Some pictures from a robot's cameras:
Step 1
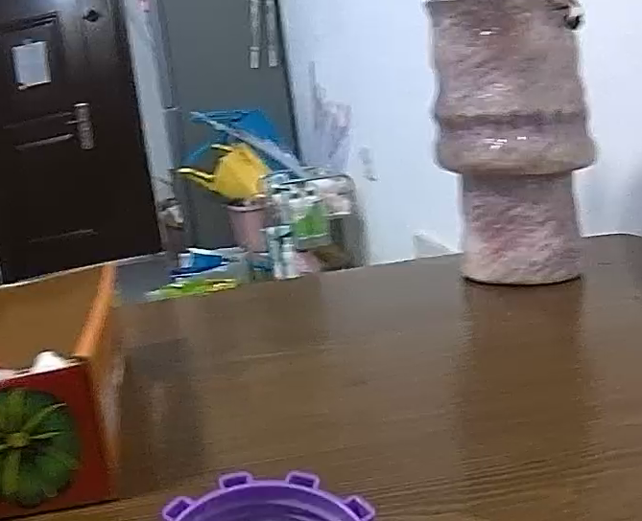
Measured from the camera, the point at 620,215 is 77.4 cm away.
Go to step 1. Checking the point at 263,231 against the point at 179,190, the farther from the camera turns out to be the point at 179,190.
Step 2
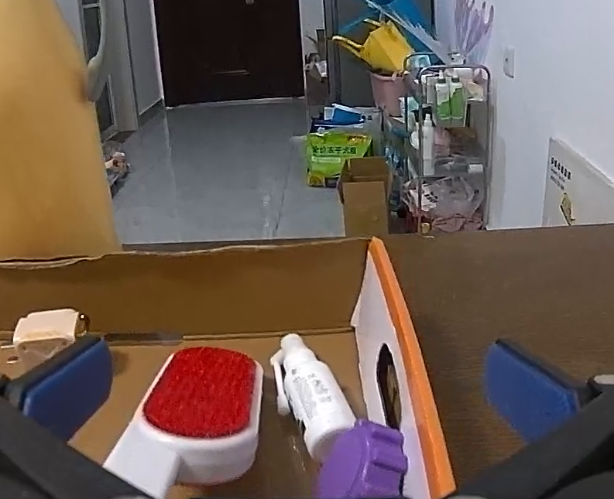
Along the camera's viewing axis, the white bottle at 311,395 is 29.2 cm out.
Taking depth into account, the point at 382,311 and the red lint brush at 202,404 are 11.5 cm apart.
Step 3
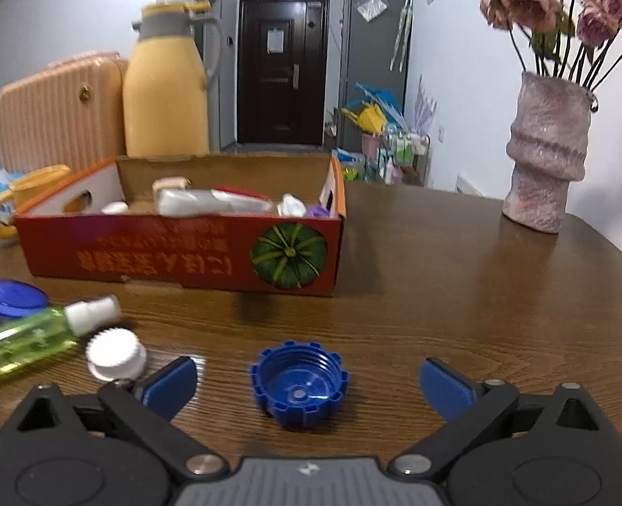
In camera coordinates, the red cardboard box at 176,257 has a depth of 27.4 cm.
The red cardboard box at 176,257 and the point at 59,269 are 14.0 cm apart.
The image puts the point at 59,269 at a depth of 28.5 cm.
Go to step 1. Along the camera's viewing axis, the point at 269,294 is 62.4 cm out.
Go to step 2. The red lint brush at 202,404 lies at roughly 24.8 cm from the camera.
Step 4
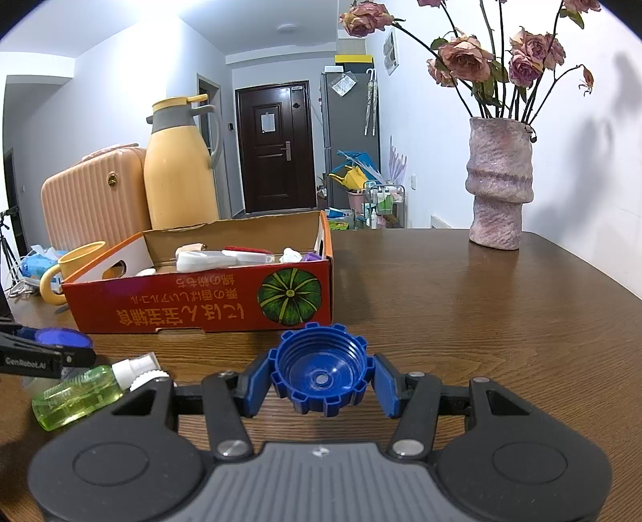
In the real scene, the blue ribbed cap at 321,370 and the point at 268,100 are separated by 487.1 cm, point to point.
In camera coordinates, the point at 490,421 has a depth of 6.1 cm.
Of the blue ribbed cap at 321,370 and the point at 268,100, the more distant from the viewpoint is the point at 268,100.
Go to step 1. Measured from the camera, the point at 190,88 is 298.1 cm away.
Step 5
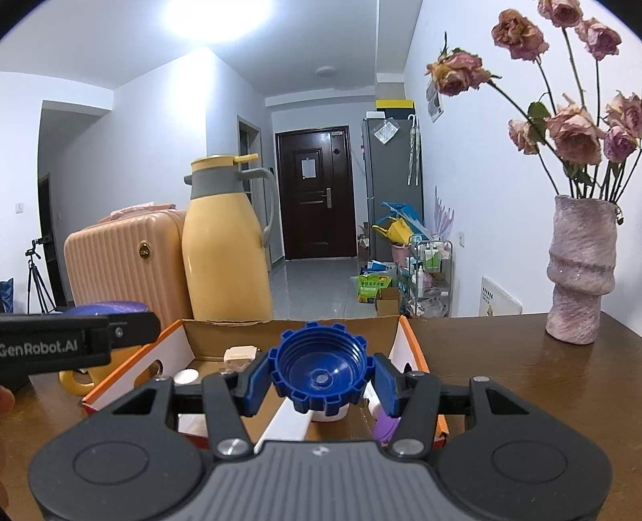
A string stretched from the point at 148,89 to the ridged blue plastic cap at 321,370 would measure 354.4 cm.
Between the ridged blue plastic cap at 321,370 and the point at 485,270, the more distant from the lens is the point at 485,270.
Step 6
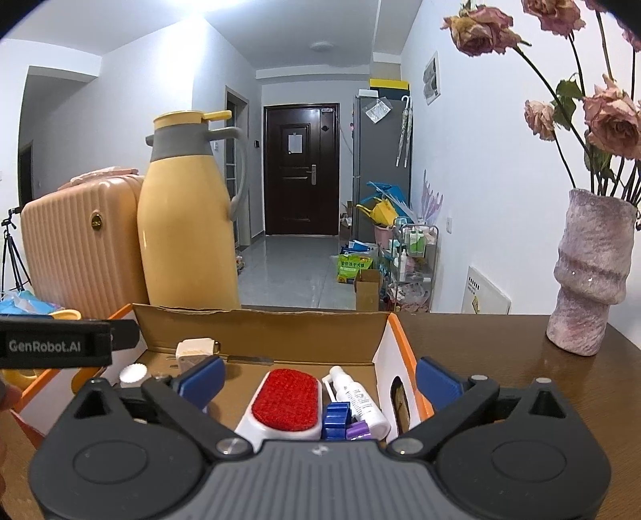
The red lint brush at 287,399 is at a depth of 21.3 cm.
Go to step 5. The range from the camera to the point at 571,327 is 35.9 cm.
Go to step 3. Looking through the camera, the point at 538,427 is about 5.9 cm away.
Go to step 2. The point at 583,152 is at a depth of 118.0 cm.
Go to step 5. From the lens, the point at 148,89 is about 224.4 cm away.
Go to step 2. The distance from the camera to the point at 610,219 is 102.9 cm.
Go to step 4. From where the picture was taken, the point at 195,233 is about 46.4 cm away.
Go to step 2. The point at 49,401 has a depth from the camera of 9.9 cm.
